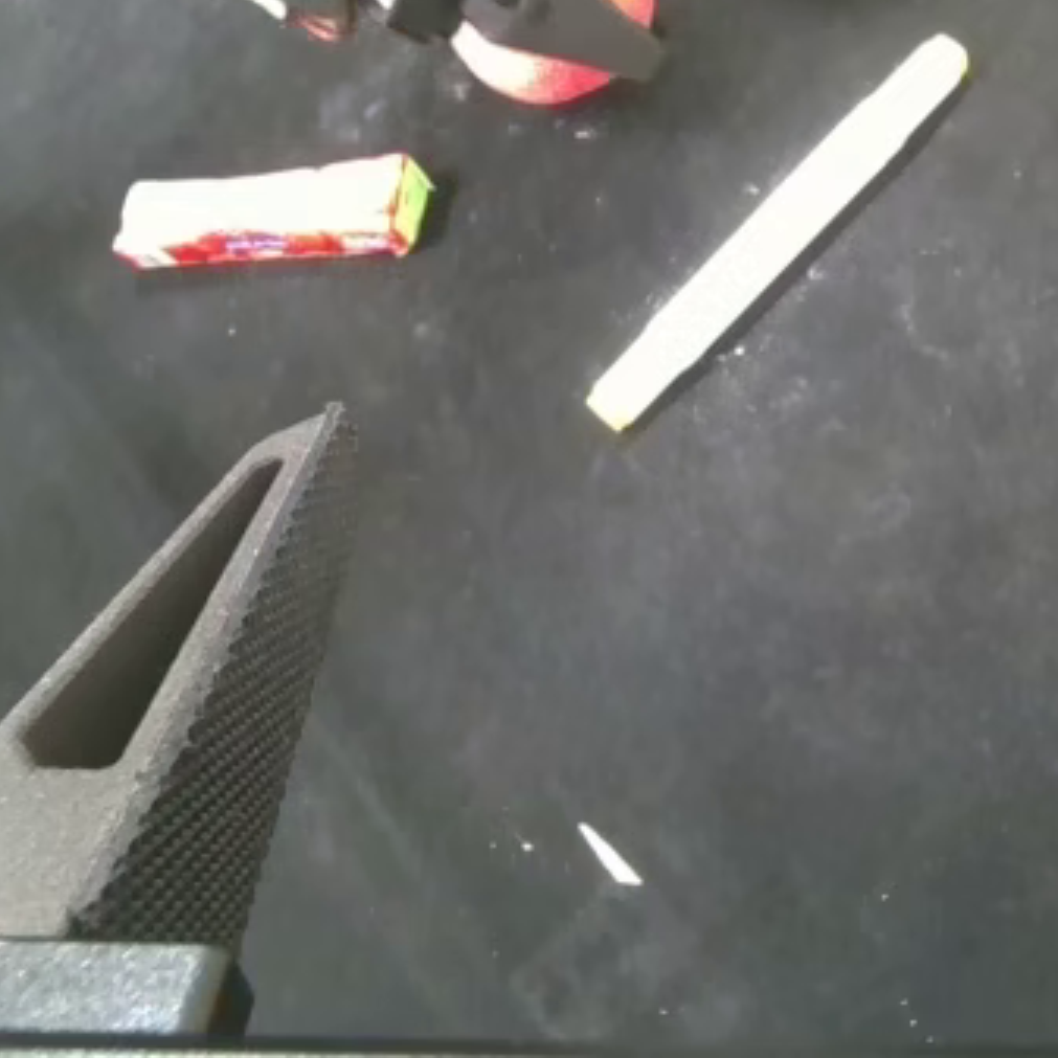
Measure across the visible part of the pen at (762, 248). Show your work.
Physical span ≈ 15.6 cm
Edge pixels: (600, 418), (959, 44)
Span in the image = √((959 − 600)² + (418 − 44)²) = 518 px
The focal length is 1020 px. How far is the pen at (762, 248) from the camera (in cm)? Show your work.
Depth = focal length × physical span ÷ span in the image = 1020 × 15.6 ÷ 518 = 30.7 cm
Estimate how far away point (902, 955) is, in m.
0.25
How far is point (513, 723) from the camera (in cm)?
30.0
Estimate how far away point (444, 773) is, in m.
0.30
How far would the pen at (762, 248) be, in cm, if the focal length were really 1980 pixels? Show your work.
Depth = focal length × physical span ÷ span in the image = 1980 × 15.6 ÷ 518 = 59.6 cm
